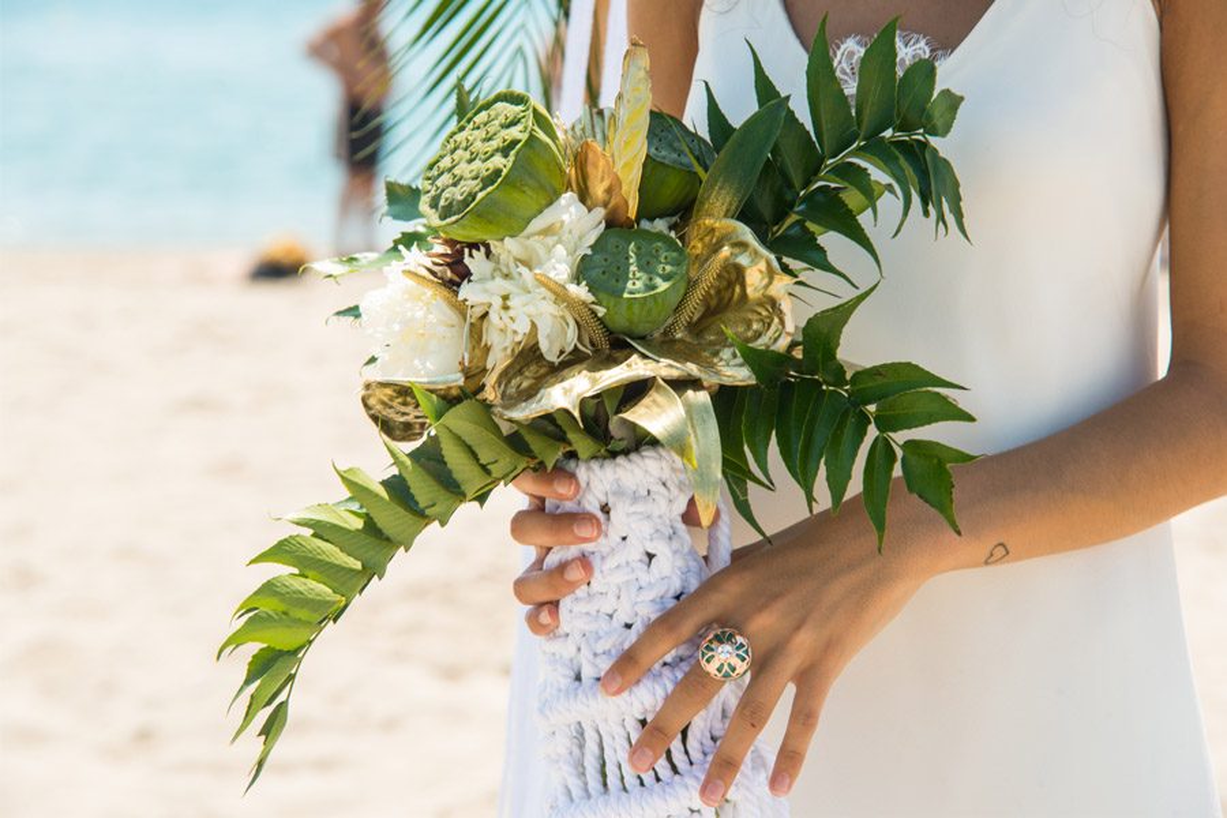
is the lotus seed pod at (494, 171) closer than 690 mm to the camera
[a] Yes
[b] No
b

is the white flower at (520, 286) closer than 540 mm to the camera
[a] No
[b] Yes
a

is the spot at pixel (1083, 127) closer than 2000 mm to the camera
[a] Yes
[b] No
a

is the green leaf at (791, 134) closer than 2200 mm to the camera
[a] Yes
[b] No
a

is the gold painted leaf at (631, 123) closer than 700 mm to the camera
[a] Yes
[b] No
b

